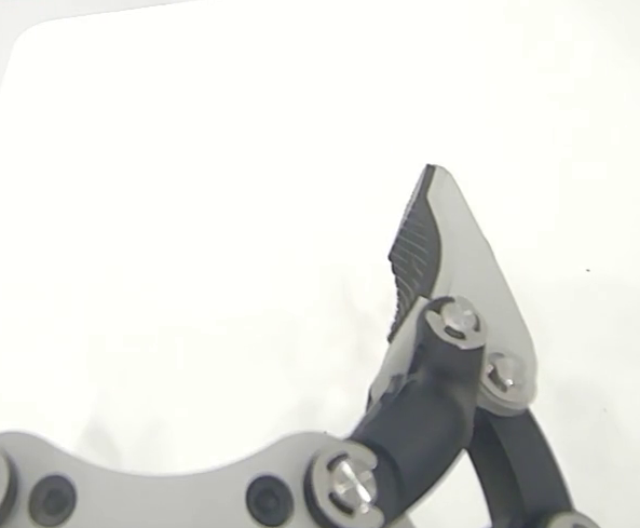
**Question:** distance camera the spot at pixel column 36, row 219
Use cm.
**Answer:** Estimated at 28.0 centimetres.

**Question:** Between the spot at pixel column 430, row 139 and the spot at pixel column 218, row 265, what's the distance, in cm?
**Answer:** About 15.0 centimetres, straight-line.

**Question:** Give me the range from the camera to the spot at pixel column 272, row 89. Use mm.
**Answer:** Close to 347 millimetres.

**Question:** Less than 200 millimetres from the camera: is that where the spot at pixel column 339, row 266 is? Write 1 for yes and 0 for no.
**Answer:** 0

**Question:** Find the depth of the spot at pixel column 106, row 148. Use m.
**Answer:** It's roughly 0.312 metres from the lens.

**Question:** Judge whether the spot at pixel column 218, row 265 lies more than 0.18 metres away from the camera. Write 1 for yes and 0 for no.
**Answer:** 1

